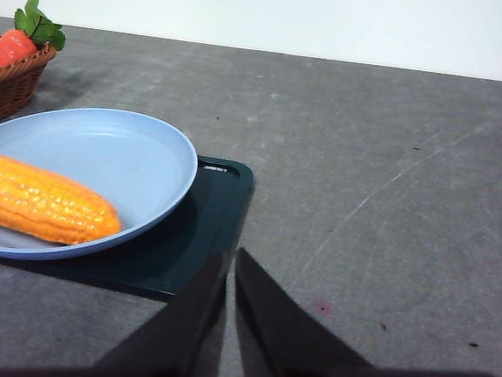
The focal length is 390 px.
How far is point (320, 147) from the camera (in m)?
0.421
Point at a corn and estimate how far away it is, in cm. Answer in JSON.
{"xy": [30, 197], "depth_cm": 25.7}
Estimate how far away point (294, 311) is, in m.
0.083
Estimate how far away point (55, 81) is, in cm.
53.1
